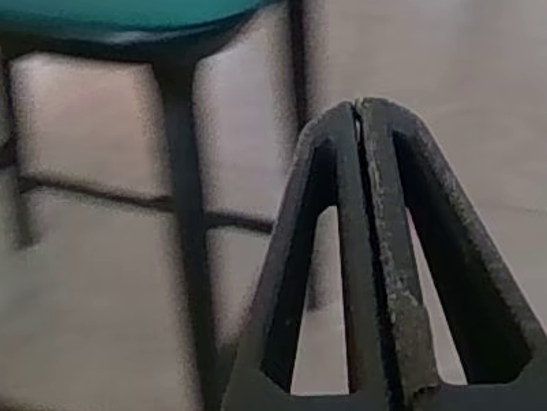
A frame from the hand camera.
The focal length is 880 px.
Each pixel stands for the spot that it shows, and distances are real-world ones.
- Euclidean distance point (x=72, y=215) to point (x=105, y=159): 0.5 feet.
- point (x=12, y=366) vs point (x=72, y=215) nearer: Point (x=12, y=366).
- deeper of point (x=77, y=354) and point (x=540, y=265): Point (x=540, y=265).
- viewer distance to point (x=92, y=148): 4.7 feet.
